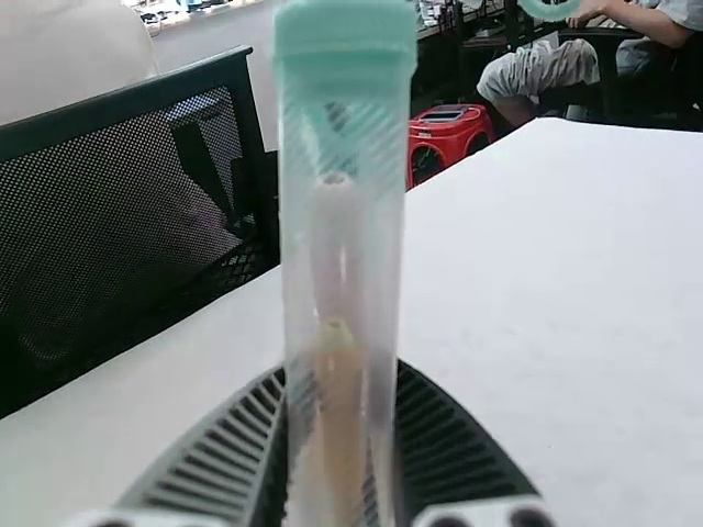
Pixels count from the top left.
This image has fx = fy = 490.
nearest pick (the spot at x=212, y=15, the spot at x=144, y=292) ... spot at x=144, y=292
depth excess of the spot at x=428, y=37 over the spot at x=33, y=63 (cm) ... 126.6
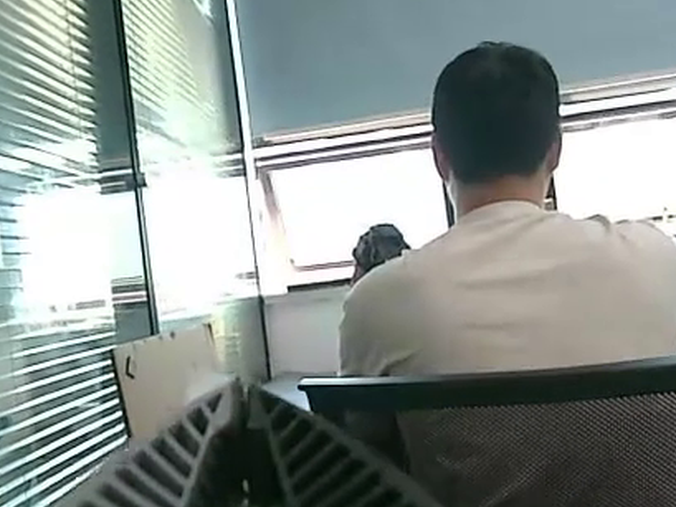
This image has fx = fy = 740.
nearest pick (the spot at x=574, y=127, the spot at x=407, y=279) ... spot at x=407, y=279
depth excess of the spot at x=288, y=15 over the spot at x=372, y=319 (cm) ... 112.4
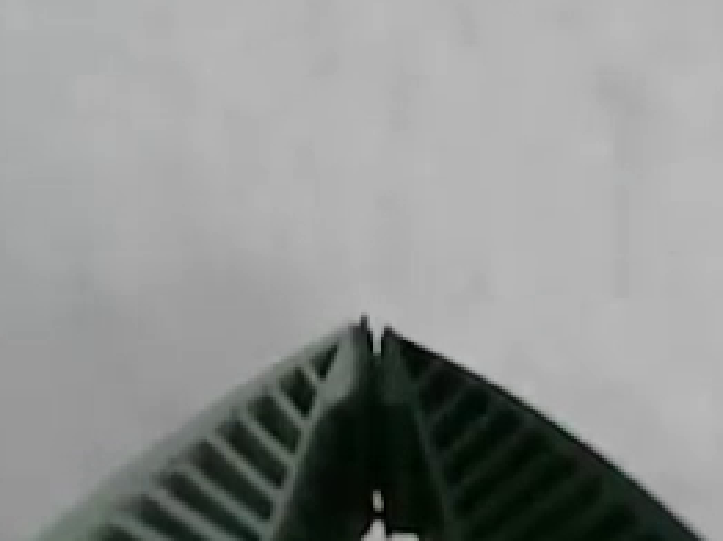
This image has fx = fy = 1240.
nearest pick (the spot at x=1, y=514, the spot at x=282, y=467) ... spot at x=282, y=467
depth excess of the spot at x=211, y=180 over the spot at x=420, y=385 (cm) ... 3.8
